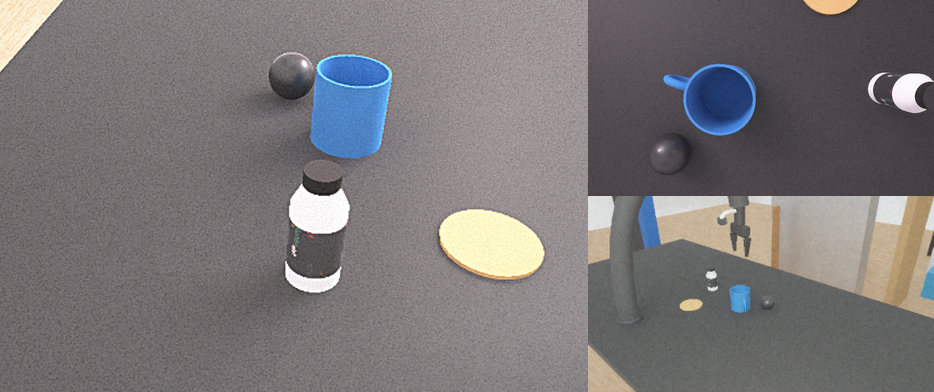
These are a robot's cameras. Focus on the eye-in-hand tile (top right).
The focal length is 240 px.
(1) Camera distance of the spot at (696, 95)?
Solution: Estimated at 0.307 meters.
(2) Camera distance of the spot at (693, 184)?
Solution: Estimated at 0.362 meters.
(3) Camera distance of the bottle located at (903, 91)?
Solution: Estimated at 0.268 meters.
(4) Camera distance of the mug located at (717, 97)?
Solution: Estimated at 0.342 meters.
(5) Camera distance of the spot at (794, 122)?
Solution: Estimated at 0.352 meters.
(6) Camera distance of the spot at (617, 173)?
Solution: Estimated at 0.358 meters.
